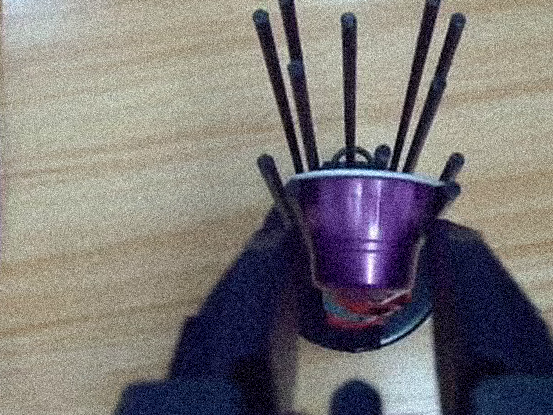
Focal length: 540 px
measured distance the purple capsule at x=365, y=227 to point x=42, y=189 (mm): 283
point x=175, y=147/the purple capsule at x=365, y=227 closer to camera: purple capsule at x=365, y=227
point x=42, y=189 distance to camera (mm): 342
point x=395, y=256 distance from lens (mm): 106
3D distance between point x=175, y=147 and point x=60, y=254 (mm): 90
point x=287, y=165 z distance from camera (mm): 330
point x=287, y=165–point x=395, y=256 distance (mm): 228
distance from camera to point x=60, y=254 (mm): 329
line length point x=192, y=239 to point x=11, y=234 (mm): 104
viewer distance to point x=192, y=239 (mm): 323
